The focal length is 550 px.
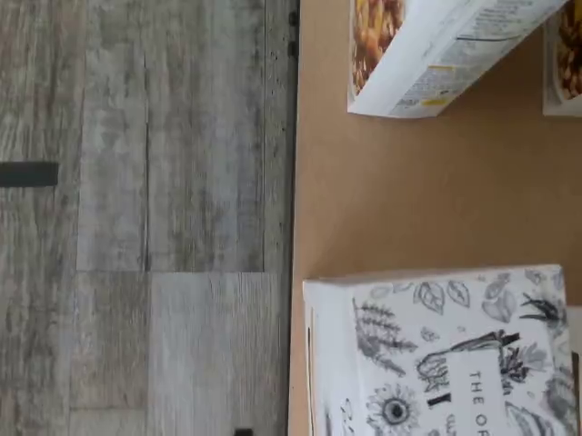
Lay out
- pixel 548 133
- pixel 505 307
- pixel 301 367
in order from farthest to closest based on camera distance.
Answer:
pixel 548 133, pixel 301 367, pixel 505 307

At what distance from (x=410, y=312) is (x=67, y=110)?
13.47 inches

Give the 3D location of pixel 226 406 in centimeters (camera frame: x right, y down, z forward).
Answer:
(-5.2, 12.9, 39.9)

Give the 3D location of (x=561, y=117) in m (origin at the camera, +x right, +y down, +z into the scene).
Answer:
(0.169, -0.071, 0.356)

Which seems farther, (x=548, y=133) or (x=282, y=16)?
(x=282, y=16)

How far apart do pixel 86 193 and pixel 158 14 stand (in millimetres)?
146

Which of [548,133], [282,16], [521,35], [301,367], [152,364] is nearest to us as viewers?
[521,35]

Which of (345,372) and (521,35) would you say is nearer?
(345,372)

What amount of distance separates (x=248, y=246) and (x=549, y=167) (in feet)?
0.698

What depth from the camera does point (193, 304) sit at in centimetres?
40.3

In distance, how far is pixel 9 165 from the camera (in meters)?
0.401

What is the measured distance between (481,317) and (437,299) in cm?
1.3

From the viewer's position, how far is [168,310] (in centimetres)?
40.1

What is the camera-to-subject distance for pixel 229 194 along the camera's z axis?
1.355 feet

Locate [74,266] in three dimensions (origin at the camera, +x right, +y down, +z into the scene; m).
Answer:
(-0.162, 0.028, 0.397)

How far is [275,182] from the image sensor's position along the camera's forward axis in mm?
417

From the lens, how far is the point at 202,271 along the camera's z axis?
406mm

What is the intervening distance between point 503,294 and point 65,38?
38.2cm

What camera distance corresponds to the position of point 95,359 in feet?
1.290

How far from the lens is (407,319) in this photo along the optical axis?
0.155 m

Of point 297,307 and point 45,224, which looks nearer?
point 297,307

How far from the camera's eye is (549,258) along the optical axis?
348mm

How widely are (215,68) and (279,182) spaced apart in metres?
0.100
